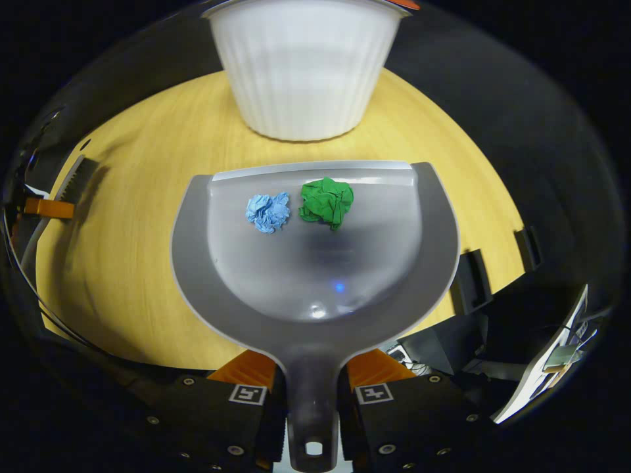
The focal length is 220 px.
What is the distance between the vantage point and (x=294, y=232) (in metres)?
0.16

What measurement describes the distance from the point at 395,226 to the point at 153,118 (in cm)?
35.9

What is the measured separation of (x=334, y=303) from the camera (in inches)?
5.60

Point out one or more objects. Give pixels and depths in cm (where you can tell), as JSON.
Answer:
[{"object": "white ribbed plastic garbage bin", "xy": [303, 72]}, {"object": "dustpan", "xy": [315, 263], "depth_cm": 15.5}]

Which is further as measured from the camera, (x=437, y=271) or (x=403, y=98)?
(x=403, y=98)

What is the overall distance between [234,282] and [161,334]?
0.333 feet

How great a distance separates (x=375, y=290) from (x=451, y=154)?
209 millimetres

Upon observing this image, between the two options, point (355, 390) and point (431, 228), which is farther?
point (431, 228)

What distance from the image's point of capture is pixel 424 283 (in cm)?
12.2

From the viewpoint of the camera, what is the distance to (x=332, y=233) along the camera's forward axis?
0.525 ft

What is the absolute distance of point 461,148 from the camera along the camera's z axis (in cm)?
20.5

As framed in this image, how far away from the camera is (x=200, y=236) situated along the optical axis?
0.15 m

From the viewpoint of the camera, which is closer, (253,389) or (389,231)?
(253,389)

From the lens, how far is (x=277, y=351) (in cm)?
10.0

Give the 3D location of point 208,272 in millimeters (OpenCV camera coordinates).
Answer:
(-80, 30, 142)

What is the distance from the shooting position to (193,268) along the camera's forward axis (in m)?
0.13

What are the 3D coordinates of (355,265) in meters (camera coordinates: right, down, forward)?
(0.030, 0.024, 0.152)

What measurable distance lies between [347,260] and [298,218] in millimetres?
53
